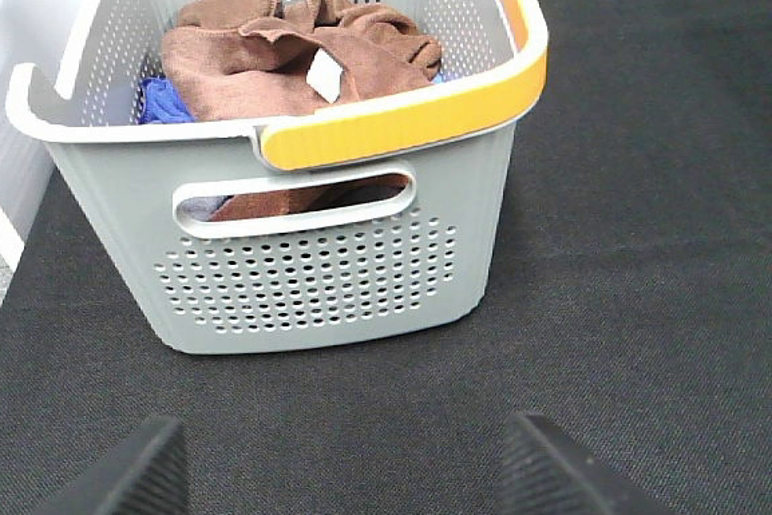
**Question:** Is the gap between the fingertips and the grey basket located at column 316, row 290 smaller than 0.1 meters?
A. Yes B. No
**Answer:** B

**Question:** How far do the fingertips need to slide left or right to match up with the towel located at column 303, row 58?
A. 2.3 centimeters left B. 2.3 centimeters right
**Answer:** A

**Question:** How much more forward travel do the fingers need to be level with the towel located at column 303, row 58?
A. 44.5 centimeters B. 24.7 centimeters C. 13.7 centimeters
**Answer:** A

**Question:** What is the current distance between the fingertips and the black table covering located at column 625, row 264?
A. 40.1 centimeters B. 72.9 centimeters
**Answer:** A

